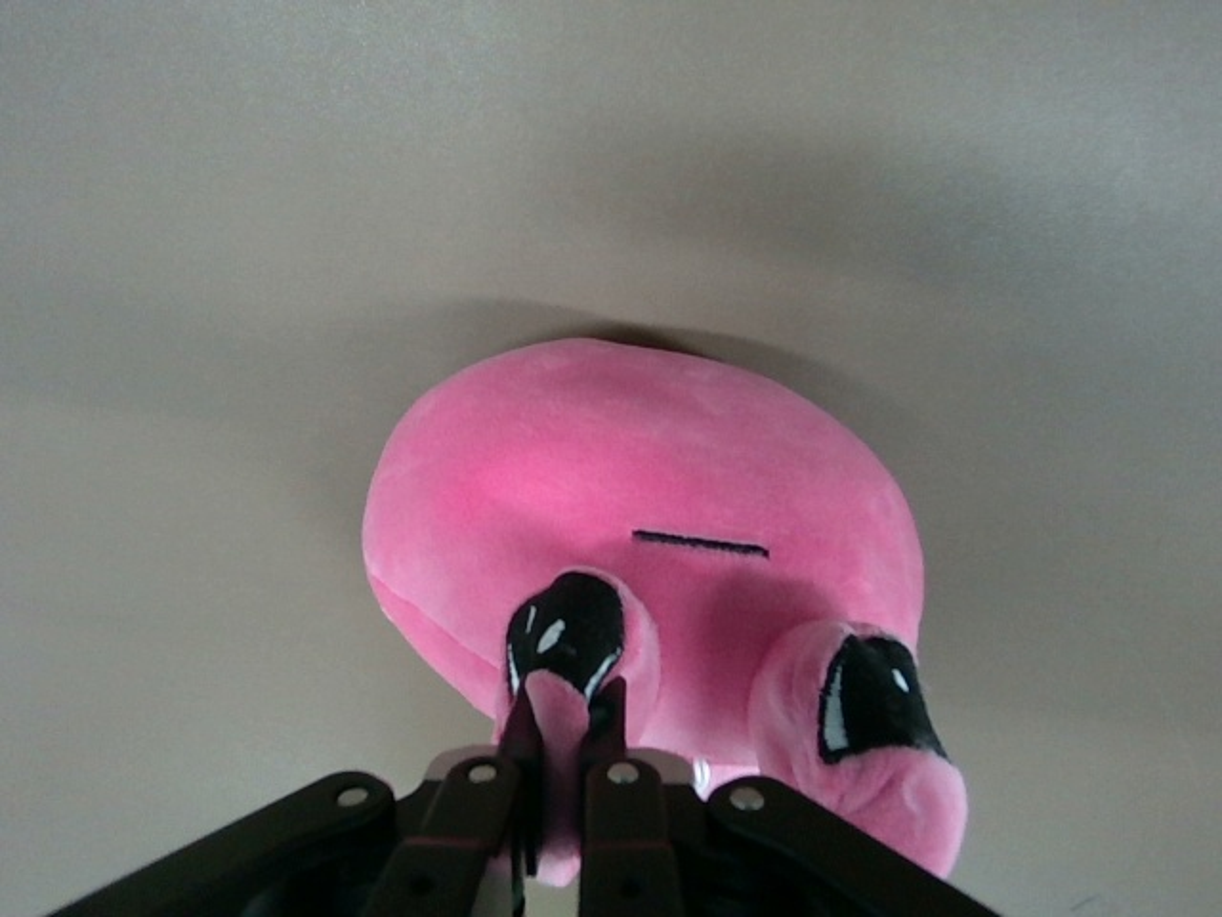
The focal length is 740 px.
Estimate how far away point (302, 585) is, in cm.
34.9
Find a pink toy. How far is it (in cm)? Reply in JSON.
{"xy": [592, 511], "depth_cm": 18.6}
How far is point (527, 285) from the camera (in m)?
0.29
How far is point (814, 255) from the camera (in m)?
0.28
